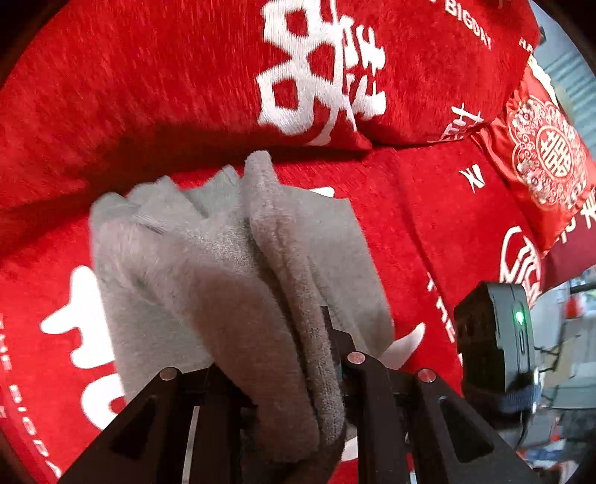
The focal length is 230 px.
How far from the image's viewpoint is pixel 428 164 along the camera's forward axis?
1.023 ft

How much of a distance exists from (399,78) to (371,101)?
0.052 meters

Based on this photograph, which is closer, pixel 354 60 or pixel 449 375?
pixel 354 60

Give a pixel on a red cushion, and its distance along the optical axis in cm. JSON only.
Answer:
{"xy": [186, 75], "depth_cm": 9.8}

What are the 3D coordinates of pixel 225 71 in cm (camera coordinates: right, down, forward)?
(-4.8, -11.8, 10.9)

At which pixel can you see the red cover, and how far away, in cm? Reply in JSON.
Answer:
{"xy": [410, 231], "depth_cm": 27.4}

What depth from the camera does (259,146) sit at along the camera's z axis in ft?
0.602

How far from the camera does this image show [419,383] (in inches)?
2.65

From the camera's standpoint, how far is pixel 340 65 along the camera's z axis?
0.446ft

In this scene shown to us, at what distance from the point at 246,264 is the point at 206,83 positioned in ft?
0.395

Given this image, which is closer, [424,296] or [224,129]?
[224,129]

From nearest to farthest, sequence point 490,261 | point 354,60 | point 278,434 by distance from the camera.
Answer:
point 278,434
point 354,60
point 490,261

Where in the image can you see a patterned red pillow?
(544,156)

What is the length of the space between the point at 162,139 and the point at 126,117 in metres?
0.036

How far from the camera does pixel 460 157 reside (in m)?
0.337

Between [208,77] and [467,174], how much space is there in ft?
1.418

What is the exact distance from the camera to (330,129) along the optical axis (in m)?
0.188

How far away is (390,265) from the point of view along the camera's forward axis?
0.240 meters

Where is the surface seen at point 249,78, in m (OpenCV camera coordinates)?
(-0.034, -0.119, 0.120)

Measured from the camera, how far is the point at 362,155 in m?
0.282
